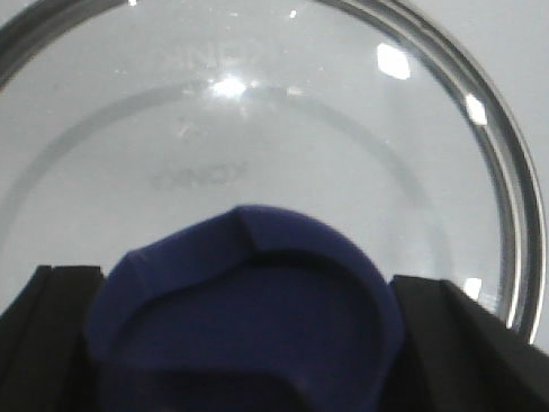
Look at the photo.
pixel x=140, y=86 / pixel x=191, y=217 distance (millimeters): 49
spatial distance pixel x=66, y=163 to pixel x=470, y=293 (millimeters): 150
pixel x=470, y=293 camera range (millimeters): 206
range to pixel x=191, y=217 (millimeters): 193
